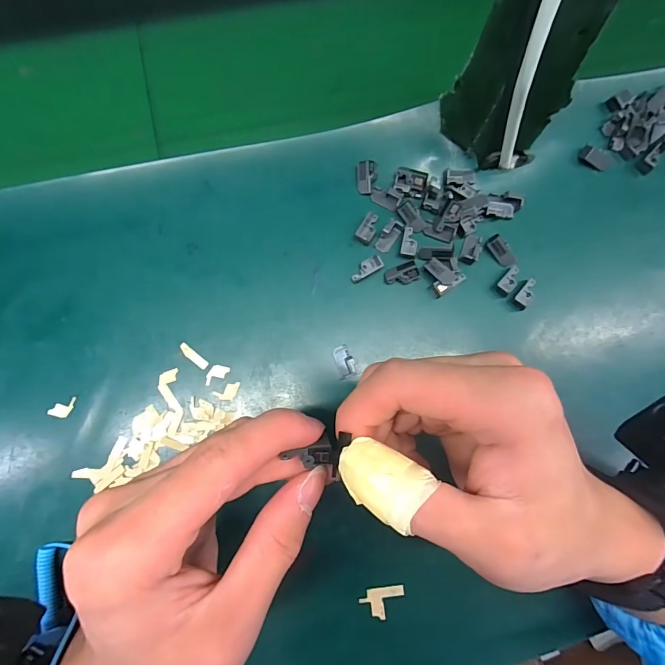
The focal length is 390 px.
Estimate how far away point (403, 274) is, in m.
0.26
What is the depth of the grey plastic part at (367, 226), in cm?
26.8
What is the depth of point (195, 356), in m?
0.25
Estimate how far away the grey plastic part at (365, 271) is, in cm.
26.3
